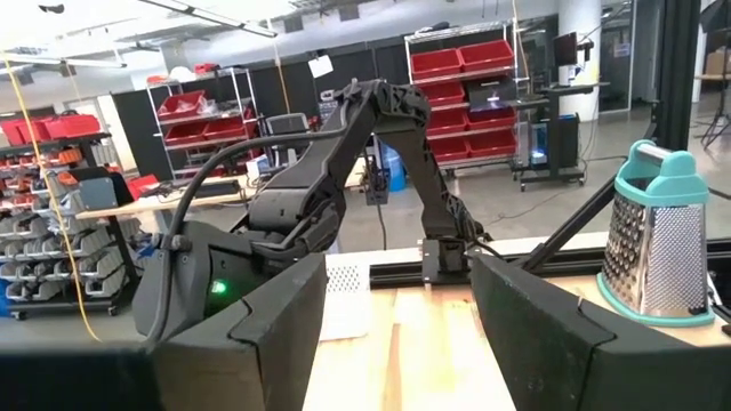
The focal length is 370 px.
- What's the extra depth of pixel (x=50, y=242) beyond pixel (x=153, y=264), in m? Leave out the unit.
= 2.21
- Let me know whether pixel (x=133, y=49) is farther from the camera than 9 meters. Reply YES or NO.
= NO
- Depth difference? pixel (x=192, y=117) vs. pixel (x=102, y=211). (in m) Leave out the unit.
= 2.09
